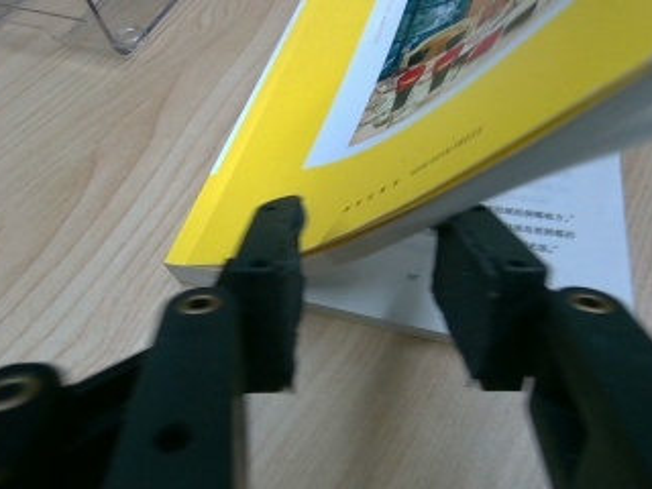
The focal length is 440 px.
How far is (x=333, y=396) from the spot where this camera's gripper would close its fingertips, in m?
0.051

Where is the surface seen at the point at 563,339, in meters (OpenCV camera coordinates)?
(0.036, 0.014, 0.066)

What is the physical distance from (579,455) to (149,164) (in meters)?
0.183

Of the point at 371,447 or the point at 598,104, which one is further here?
the point at 371,447

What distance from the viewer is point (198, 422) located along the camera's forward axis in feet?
0.171

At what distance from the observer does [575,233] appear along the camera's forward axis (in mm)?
143

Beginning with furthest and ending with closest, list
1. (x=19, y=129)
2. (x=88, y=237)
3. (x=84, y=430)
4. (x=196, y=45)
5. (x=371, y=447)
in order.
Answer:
(x=196, y=45) > (x=19, y=129) > (x=88, y=237) > (x=371, y=447) > (x=84, y=430)

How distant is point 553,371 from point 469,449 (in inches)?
2.51

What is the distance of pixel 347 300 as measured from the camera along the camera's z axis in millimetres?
144

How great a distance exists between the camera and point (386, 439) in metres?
0.126

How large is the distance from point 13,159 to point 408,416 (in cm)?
20.1

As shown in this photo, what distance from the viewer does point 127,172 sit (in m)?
0.191

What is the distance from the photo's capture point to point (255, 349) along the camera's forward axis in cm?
8.2

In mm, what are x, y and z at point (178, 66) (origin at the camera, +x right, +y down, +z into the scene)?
(-75, -90, 226)

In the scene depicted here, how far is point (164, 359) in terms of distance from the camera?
0.062m

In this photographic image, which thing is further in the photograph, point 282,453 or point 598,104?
point 282,453

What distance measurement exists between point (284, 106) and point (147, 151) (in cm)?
6.5

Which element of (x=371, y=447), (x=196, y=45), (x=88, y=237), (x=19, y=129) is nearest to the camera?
(x=371, y=447)

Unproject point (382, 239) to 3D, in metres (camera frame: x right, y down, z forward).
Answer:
(0.013, -0.001, 0.101)

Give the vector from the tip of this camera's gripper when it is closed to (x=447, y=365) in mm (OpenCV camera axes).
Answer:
(24, 35, 23)

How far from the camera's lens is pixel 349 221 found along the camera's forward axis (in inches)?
4.11

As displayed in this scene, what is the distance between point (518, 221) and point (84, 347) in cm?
15.2

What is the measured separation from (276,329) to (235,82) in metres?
0.167

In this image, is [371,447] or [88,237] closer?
[371,447]

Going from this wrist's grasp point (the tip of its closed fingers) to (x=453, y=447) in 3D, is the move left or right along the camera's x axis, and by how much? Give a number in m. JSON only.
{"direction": "right", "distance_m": 0.022}

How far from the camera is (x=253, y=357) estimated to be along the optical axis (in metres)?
0.083

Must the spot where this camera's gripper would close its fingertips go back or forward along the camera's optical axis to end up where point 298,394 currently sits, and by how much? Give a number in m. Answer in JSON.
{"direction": "forward", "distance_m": 0.025}
